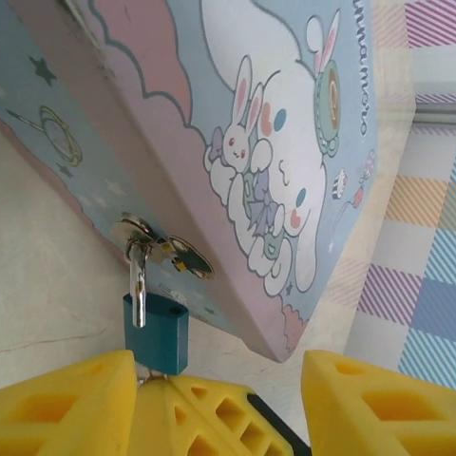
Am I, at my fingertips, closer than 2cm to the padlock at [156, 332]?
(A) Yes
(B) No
(B)
